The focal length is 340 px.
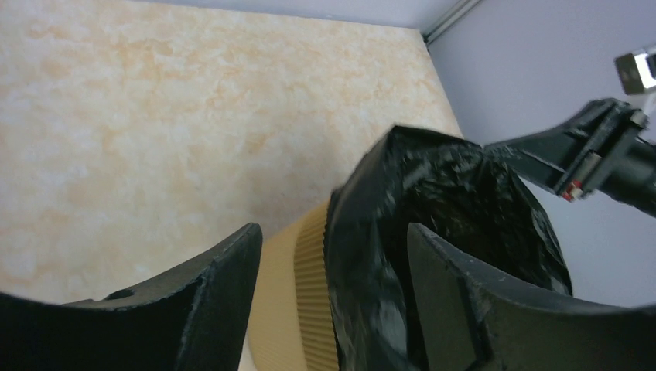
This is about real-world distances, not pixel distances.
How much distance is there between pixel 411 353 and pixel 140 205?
0.39 m

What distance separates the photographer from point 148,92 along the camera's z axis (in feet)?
1.54

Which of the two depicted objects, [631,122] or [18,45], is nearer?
[631,122]

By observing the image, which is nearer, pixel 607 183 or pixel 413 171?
pixel 413 171

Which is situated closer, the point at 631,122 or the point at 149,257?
the point at 631,122

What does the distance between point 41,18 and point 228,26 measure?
0.823ft

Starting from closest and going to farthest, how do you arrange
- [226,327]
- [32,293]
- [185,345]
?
[185,345], [226,327], [32,293]

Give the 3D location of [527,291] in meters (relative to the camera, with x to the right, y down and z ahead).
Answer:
(0.045, 0.024, 0.076)

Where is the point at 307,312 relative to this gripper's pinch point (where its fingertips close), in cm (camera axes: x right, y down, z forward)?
(-2.2, 8.9, 13.4)

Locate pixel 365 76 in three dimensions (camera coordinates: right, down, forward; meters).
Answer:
(0.068, -0.232, 0.713)

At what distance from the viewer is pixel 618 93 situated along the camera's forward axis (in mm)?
635

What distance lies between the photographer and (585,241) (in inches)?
28.63

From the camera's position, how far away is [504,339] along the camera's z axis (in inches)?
2.47

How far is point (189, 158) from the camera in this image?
0.47 meters

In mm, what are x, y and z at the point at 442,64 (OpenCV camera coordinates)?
(300, -335, 920)

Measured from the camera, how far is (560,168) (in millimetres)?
331

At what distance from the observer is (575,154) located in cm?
32.6

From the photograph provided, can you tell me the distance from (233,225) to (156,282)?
40.9 cm

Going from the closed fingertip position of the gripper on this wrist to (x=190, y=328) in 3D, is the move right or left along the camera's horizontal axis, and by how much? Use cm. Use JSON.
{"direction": "left", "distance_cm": 3.3}

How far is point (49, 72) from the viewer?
1.359 ft

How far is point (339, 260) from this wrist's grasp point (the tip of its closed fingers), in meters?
0.07

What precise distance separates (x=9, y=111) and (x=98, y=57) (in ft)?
0.41

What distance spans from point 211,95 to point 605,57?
73.4 centimetres

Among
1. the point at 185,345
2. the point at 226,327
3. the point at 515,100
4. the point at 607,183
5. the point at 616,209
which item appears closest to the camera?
the point at 185,345

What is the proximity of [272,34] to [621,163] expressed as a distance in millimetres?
555

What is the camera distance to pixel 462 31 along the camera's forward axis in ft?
2.81

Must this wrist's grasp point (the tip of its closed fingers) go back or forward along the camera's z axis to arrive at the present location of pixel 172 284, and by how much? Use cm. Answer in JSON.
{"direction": "back", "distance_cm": 7.1}
